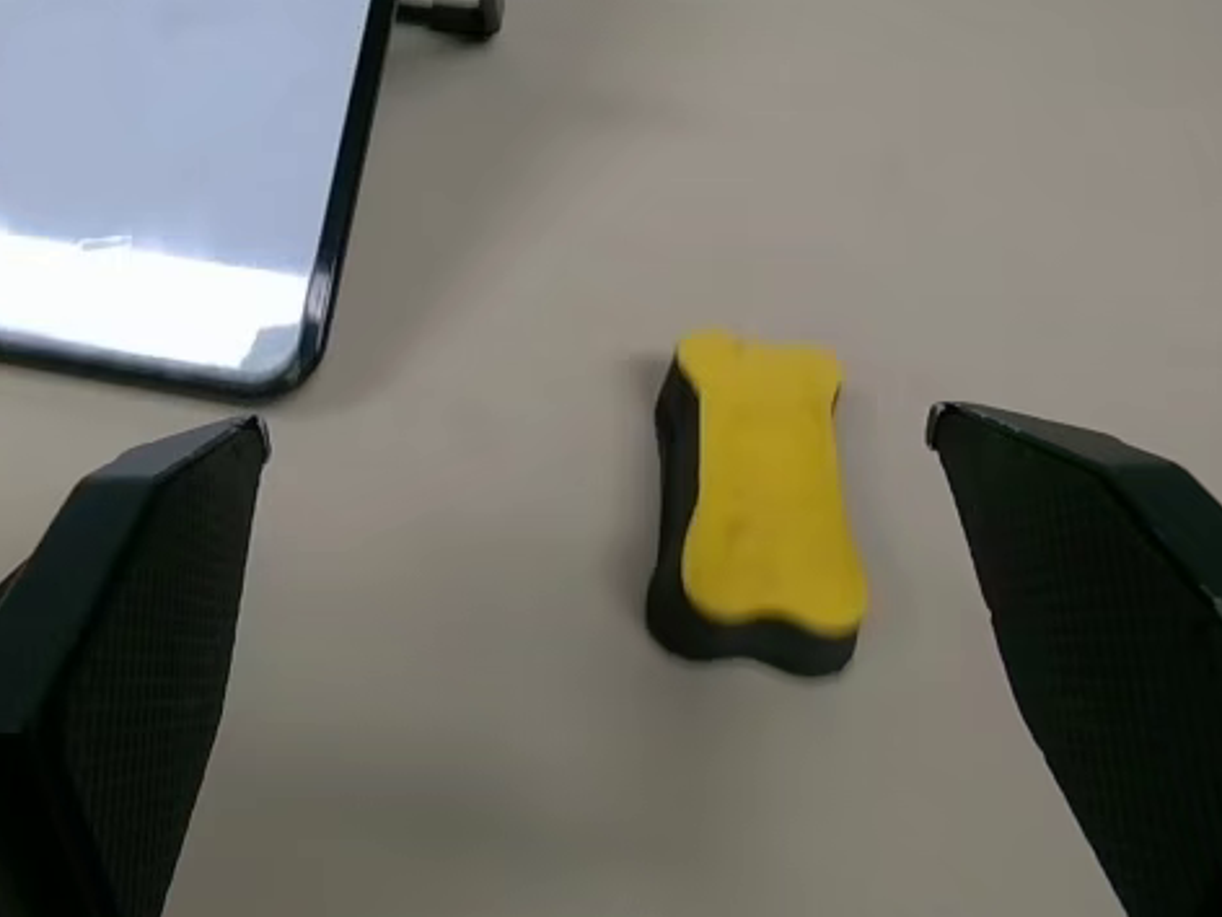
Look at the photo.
> Depth estimate for the eraser, please. A rough figure will do.
~19 cm
> Tell me how wide the eraser is. A rough figure will do.
~3 cm
